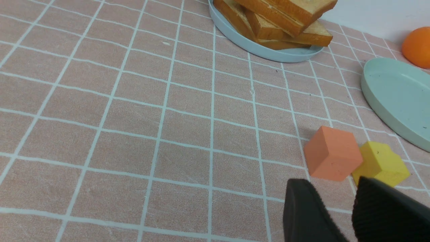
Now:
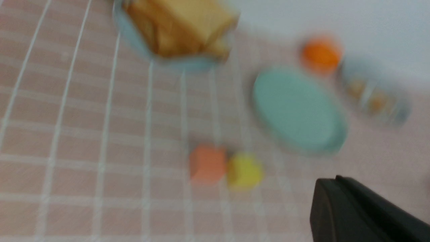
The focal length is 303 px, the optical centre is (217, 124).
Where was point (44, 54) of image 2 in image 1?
[146, 41]
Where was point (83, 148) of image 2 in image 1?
[191, 128]
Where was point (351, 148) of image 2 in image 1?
out of view
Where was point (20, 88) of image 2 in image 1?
[125, 68]
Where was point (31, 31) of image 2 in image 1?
[132, 21]
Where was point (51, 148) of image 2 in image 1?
[159, 125]
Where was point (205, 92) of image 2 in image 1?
[309, 83]
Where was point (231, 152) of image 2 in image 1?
hidden
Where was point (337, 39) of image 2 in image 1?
out of view
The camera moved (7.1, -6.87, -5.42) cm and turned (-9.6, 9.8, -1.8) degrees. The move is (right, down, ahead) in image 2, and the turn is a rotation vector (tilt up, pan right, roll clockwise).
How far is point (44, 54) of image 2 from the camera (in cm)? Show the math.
Same point in image 1: (146, 41)
Lens distortion: small
With the camera's turn undone = (146, 41) rotated by (9.6, -9.8, 1.8) degrees = (85, -27)
Disparity in y = -27 - 54 = -81 px
Pixels from centre = -27 - 124 = -151 px
Depth = (focal length · move down - pixels from centre · move ahead) / disparity = (303 · (-6.87) - (-151) · (-5.42)) / (-81) = (-2081.61 - 818.42) / (-81) = -2900.03 / (-81) = 35.8 cm
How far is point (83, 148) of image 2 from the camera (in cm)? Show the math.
Same point in image 1: (191, 128)
Lens distortion: small
With the camera's turn undone = (191, 128) rotated by (9.6, -9.8, 1.8) degrees = (137, 74)
Disparity in y = 74 - 148 = -74 px
Pixels from centre = 74 - 124 = -50 px
Depth = (focal length · move down - pixels from centre · move ahead) / disparity = (303 · (-6.87) - (-50) · (-5.42)) / (-74) = (-2081.61 - 271) / (-74) = -2352.61 / (-74) = 31.8 cm
